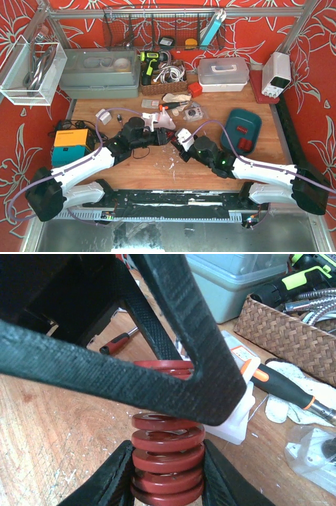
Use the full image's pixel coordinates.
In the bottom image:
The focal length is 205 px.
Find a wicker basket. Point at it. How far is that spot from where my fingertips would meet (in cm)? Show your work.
Where the fingertips would meet: at (168, 449), depth ~ 9.6 cm
Wicker basket: at (294, 337), depth ~ 38.0 cm
Forward = object depth - fingertip depth = 38.0 - 9.6 = 28.4 cm
Right of the fingertips ~ 24.0 cm
Down from the fingertips ~ -11.0 cm
Distance = sqrt(forward**2 + right**2 + down**2) = sqrt(28.4**2 + 24.0**2 + (-11.0)**2) = 38.8 cm
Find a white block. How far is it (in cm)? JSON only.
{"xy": [239, 412], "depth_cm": 28.6}
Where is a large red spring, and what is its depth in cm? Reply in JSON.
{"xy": [167, 463], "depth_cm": 7.3}
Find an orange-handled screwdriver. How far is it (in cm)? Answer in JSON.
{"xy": [283, 386], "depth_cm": 32.2}
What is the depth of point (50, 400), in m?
0.290
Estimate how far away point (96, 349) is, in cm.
37.4
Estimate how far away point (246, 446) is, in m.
0.281
